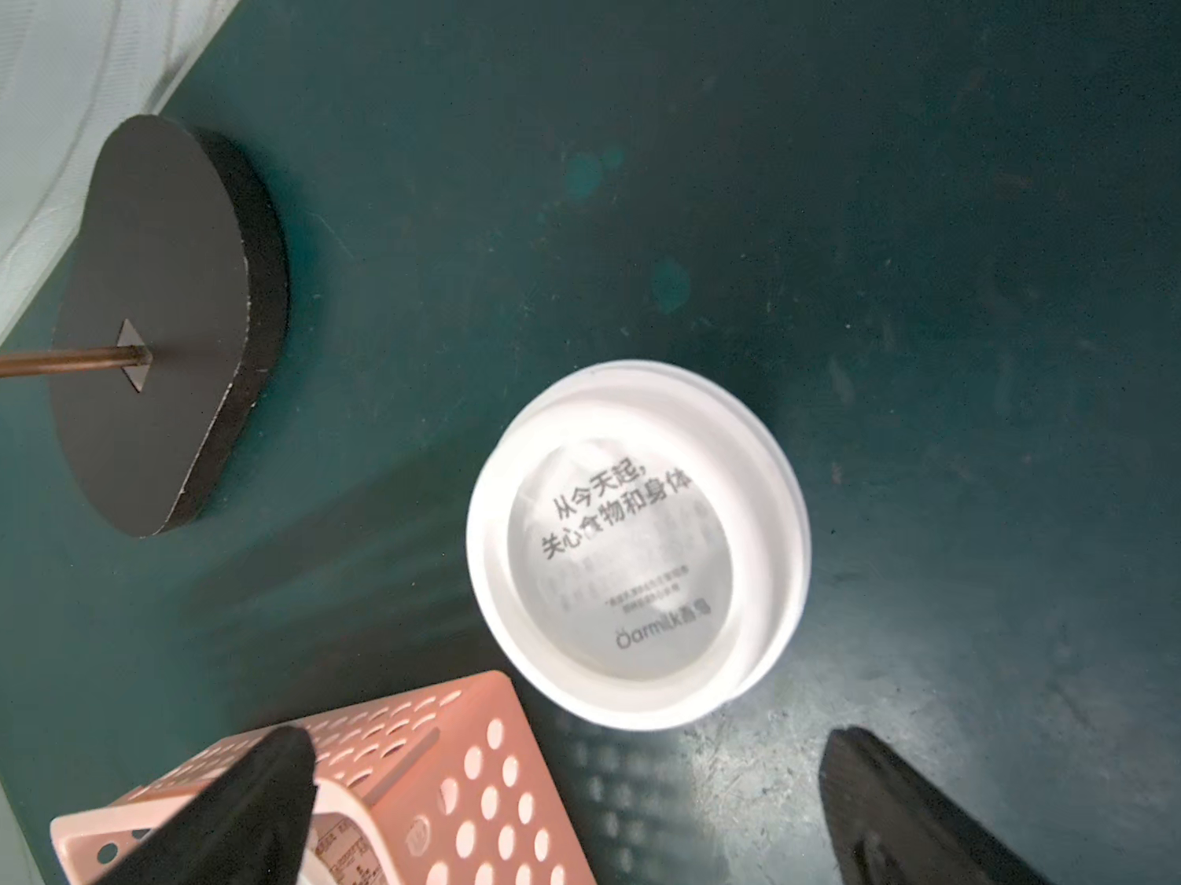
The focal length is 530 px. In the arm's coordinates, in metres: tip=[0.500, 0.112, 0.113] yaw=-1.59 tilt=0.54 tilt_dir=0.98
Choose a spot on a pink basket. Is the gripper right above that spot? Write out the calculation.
Pink basket: pixel (428, 761)
Going straight down, the gripper lands at: (603, 698)
Gap right in the image ≈ -0.067 m
Gap up in the image ≈ -0.052 m
Image right, in the arm's axes = (cos(yaw), sin(yaw)) = (cos(-1.59), sin(-1.59)) = (-0.019, -1.000)
Image up, in the arm's axes = (-sin(yaw), cos(yaw)) = (1.000, -0.019)
Move = gap right · image right + gap up · image up = -0.067 · (-0.019, -1.000) + (-0.052) · (1.000, -0.019) = (-0.051, 0.068) m
New position = tip + move = (0.500, 0.112) + (-0.051, 0.068) = (0.449, 0.180) m
Distance to move = √((-0.051)² + 0.068²) = 0.085 m
Lined up (within 0.02 m)? 0.085 ≥ 0.02, so no
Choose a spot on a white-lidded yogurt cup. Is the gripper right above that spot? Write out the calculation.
White-lidded yogurt cup: pixel (644, 443)
Going straight down, the gripper lands at: (603, 698)
Gap right in the image ≈ 0.009 m
Gap up in the image ≈ 0.053 m
Image right, in the arm's axes = (cos(yaw), sin(yaw)) = (cos(-1.59), sin(-1.59)) = (-0.019, -1.000)
Image up, in the arm's axes = (-sin(yaw), cos(yaw)) = (1.000, -0.019)
Move = gap right · image right + gap up · image up = 0.009 · (-0.019, -1.000) + 0.053 · (1.000, -0.019) = (0.053, -0.010) m
New position = tip + move = (0.500, 0.112) + (0.053, -0.010) = (0.553, 0.102) m
Distance to move = √(0.053² + (-0.010)²) = 0.054 m
Lined up (within 0.02 m)? 0.054 ≥ 0.02, so no
